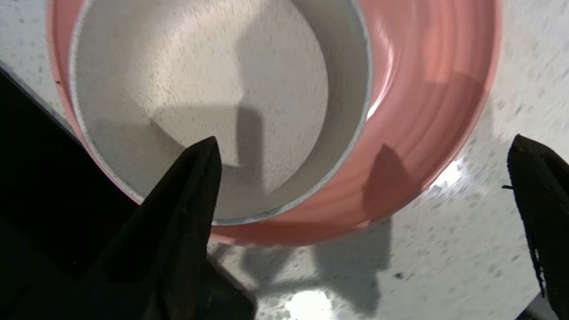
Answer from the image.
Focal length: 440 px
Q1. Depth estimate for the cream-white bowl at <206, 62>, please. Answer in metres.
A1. 0.215

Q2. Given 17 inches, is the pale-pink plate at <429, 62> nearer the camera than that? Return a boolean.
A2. True

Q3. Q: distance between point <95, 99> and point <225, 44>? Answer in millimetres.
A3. 64

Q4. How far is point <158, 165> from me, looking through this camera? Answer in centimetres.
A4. 20.1

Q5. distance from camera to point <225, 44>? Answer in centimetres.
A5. 21.4

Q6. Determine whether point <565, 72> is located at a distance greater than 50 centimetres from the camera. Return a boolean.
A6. False

